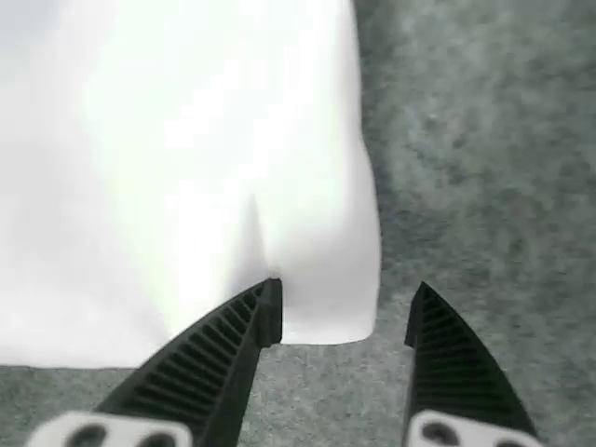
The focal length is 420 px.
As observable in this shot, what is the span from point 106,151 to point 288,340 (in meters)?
0.094

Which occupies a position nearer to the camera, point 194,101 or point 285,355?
point 194,101

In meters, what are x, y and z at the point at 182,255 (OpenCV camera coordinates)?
(-0.045, 0.011, 0.151)

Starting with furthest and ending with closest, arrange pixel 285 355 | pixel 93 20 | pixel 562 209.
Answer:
pixel 285 355 > pixel 562 209 > pixel 93 20

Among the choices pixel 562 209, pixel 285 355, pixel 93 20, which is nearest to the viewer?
pixel 93 20

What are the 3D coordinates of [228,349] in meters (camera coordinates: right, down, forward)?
(-0.019, 0.030, 0.099)

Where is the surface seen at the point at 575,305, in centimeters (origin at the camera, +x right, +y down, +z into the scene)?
(10.0, 3.1, 15.8)

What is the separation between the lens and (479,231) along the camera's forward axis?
14.7 centimetres

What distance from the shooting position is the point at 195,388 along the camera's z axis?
8.6 cm

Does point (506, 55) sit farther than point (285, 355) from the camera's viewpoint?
No

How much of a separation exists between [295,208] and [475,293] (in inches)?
2.94

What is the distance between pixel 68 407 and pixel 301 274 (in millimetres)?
118

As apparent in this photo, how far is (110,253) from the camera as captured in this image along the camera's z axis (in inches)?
5.95

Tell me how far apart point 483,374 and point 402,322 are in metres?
0.072

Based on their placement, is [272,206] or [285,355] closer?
[272,206]

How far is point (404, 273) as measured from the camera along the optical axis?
0.502 feet

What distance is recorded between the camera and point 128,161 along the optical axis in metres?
0.138

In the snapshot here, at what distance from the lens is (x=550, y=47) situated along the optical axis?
124mm

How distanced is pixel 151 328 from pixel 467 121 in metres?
0.136

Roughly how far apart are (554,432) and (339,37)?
0.185 meters

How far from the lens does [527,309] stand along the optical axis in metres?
0.159

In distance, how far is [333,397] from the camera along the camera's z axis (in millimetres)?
177

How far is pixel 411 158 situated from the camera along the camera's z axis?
5.37 inches
